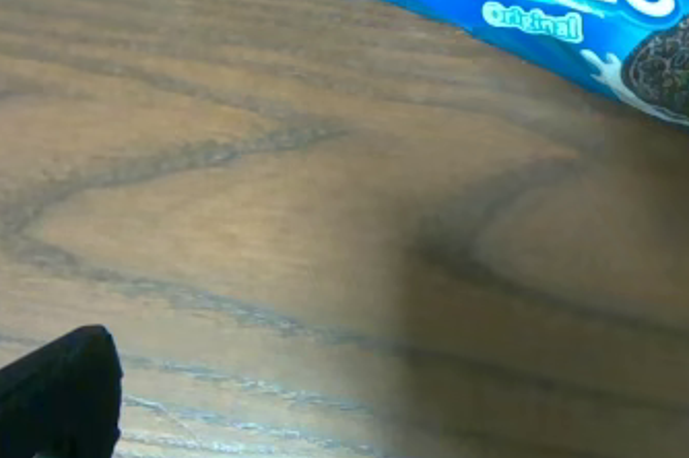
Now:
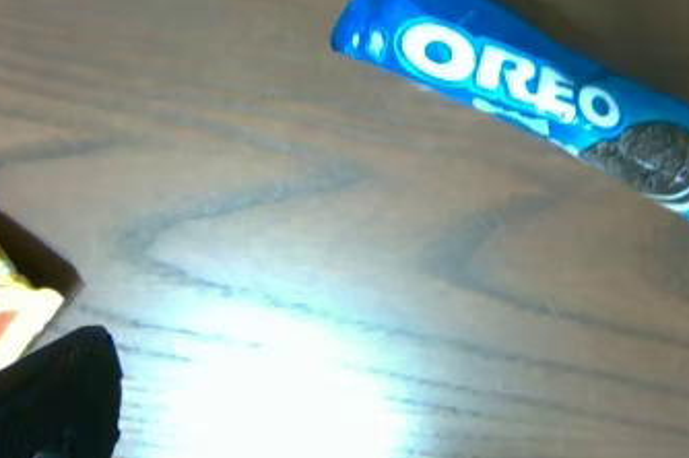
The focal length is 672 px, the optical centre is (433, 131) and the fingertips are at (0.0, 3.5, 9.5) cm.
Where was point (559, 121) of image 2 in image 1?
[596, 13]
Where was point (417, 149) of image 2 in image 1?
[410, 102]
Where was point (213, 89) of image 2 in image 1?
[154, 33]
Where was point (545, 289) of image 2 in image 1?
[587, 283]
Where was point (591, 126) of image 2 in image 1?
[638, 17]
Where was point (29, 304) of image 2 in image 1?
out of view
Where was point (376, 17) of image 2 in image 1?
out of view
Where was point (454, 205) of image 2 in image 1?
[458, 170]
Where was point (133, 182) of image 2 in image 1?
[25, 141]
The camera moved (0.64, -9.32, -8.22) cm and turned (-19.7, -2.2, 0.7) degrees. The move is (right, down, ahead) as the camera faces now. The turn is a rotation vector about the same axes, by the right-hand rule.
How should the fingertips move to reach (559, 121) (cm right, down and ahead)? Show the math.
Match in image 1: (596, 13)
Lens distortion: small
Without the rotation = (596, 13) rotated by (19.7, 2.2, -0.7) degrees = (645, -257)
Disparity in y = -257 − 121 = -378 px
Pixels from centre = -257 − 131 = -388 px
Depth = (focal length × move down − pixels from centre × move ahead) ÷ disparity = (672 × (-9.32) − (-388) × (-8.22)) ÷ (-378) = (-6263.04 − 3189.36) ÷ (-378) = -9452.4 ÷ (-378) = 25.0 cm
Right of the camera = (x − centre x) × depth ÷ focal length = (559 − 433) × 25.0 ÷ 672 = 4.7 cm
Down from the camera = (y − centre y) × depth ÷ focal length = (121 − 131) × 25.0 ÷ 672 = -0.4 cm
Offset = (right, down, depth) − fingertips = (4.7, -0.4, 25.0) − (0.0, 3.5, 9.5) = (4.7, -3.9, 15.5) cm
Between the fingers? no
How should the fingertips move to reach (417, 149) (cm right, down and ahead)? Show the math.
Match in image 1: (410, 102)
Lens distortion: small
Without the rotation = (410, 102) rotated by (19.7, 2.2, -0.7) degrees = (433, -143)
Disparity in y = -143 − 149 = -292 px
Pixels from centre = -143 − 131 = -274 px
Depth = (focal length × move down − pixels from centre × move ahead) ÷ disparity = (672 × (-9.32) − (-274) × (-8.22)) ÷ (-292) = (-6263.04 − 2252.28) ÷ (-292) = -8515.32 ÷ (-292) = 29.2 cm
Right of the camera = (x − centre x) × depth ÷ focal length = (417 − 433) × 29.2 ÷ 672 = -0.7 cm
Down from the camera = (y − centre y) × depth ÷ focal length = (149 − 131) × 29.2 ÷ 672 = 0.8 cm
Offset = (right, down, depth) − fingertips = (-0.7, 0.8, 29.2) − (0.0, 3.5, 9.5) = (-0.7, -2.7, 19.7) cm
Between the fingers? no
